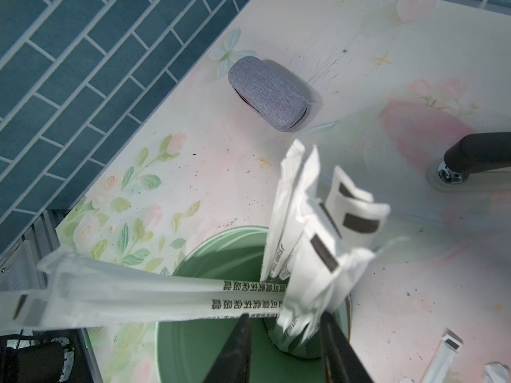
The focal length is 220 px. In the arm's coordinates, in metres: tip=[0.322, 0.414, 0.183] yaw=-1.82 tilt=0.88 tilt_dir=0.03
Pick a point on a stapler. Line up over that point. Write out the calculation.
Stapler: at (507, 160)
Going straight down, the gripper lands at: (326, 302)
Error right in the image ≈ 0.166 m
Error up in the image ≈ 0.109 m
Image right, in the arm's axes = (cos(yaw), sin(yaw)) = (cos(-1.82), sin(-1.82)) = (-0.247, -0.969)
Image up, in the arm's axes = (-sin(yaw), cos(yaw)) = (0.969, -0.247)
Move = error right × image right + error up × image up = 0.166 × (-0.247, -0.969) + 0.109 × (0.969, -0.247) = (0.065, -0.188) m
New position = tip + move = (0.322, 0.414) + (0.065, -0.188) = (0.387, 0.226) m
Distance to move = √(0.065² + (-0.188)²) = 0.199 m
Already lined up (within 0.02 m)? 0.199 ≥ 0.02, so no
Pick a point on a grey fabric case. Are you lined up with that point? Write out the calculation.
Grey fabric case: at (269, 92)
Going straight down, the gripper lands at: (326, 302)
Error right in the image ≈ -0.060 m
Error up in the image ≈ 0.264 m
Image right, in the arm's axes = (cos(yaw), sin(yaw)) = (cos(-1.82), sin(-1.82)) = (-0.247, -0.969)
Image up, in the arm's axes = (-sin(yaw), cos(yaw)) = (0.969, -0.247)
Move = error right × image right + error up × image up = -0.060 × (-0.247, -0.969) + 0.264 × (0.969, -0.247) = (0.271, -0.007) m
New position = tip + move = (0.322, 0.414) + (0.271, -0.007) = (0.593, 0.407) m
Distance to move = √(0.271² + (-0.007)²) = 0.271 m
Lined up (within 0.02 m)? 0.271 ≥ 0.02, so no
